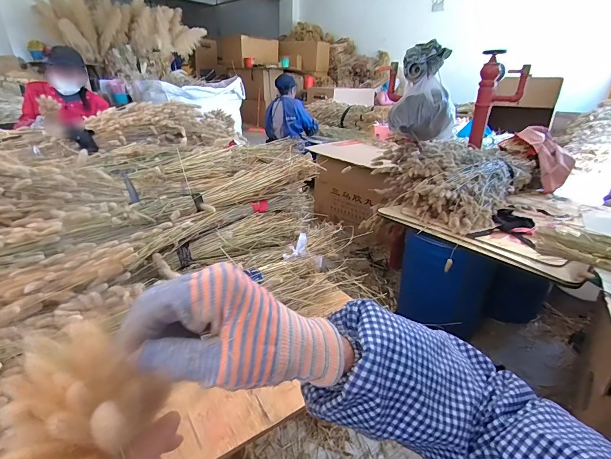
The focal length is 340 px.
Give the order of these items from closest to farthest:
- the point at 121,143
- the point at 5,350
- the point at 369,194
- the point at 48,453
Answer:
the point at 48,453, the point at 5,350, the point at 121,143, the point at 369,194

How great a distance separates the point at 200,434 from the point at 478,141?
206.2 centimetres

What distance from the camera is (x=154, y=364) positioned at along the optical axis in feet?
0.602

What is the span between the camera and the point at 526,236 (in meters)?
1.253

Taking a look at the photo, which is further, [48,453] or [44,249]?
[44,249]

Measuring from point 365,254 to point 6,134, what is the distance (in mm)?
1783

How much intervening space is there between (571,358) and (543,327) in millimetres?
183

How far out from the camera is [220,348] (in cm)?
19.2

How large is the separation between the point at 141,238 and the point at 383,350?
2.001ft

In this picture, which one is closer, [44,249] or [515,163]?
[44,249]

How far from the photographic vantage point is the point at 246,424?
49.7 centimetres

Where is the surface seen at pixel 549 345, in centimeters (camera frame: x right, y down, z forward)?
(105.3, 49.9, 144.7)

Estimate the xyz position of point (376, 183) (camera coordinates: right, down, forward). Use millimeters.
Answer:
(449, -289, 2119)

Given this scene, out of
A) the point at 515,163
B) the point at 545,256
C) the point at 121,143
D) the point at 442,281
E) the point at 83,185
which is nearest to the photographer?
the point at 83,185

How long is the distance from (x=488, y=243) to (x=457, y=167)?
446 mm

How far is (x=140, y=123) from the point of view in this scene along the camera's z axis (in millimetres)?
1347

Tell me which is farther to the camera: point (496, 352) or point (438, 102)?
point (438, 102)

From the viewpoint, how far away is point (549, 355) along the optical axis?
1.396 metres

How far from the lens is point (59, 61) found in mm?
1944

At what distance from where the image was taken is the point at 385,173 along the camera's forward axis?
1.776 m

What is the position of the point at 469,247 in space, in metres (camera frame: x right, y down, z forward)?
(0.585, 0.064, 1.196)

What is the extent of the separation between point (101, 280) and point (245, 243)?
1.083 feet

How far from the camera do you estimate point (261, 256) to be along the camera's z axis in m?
0.861
